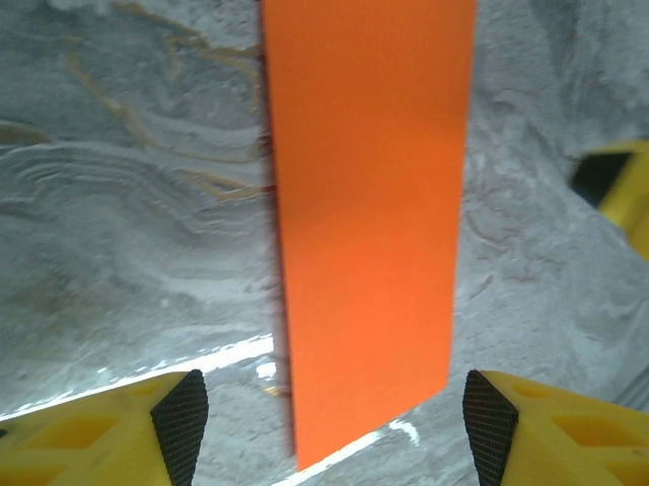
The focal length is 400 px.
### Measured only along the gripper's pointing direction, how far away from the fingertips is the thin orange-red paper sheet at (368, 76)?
Around 8.8 centimetres forward.

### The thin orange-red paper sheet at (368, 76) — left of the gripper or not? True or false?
false

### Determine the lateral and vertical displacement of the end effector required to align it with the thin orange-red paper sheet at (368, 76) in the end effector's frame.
The gripper should go 1.2 centimetres right and 6.4 centimetres up.

